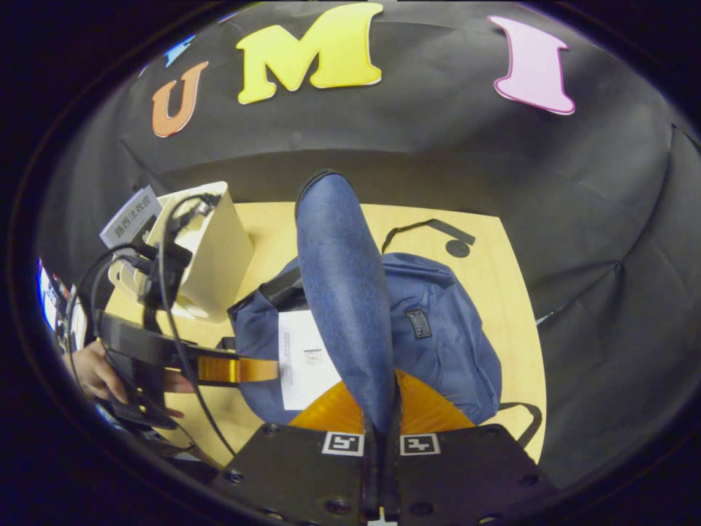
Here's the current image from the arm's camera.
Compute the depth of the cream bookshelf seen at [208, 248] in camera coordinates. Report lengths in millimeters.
~365 millimeters
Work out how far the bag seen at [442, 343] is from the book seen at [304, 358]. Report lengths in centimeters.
~20 centimeters
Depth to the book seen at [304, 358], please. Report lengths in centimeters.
~32 centimeters
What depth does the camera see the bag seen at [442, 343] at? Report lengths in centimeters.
~30 centimeters
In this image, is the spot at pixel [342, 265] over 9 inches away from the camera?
no
